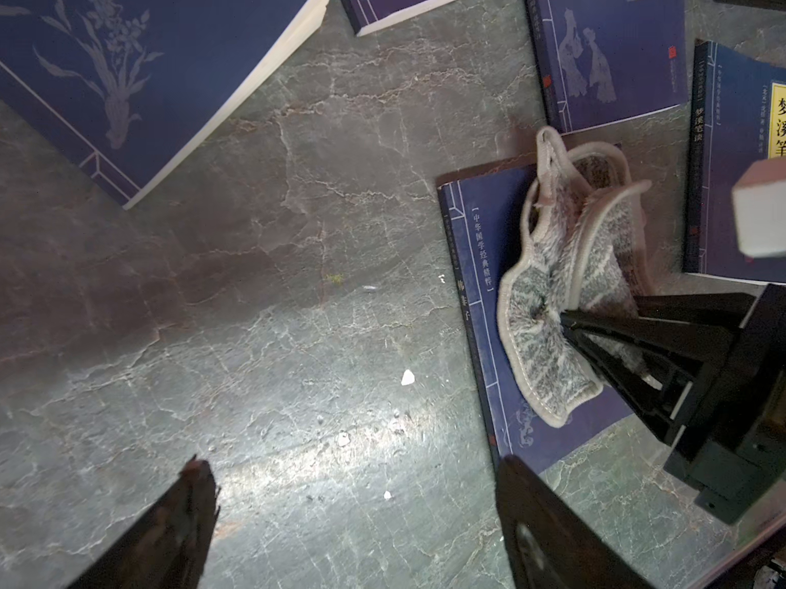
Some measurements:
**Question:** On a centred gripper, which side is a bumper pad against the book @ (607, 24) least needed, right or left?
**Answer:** left

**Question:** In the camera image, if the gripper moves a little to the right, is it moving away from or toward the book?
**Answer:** toward

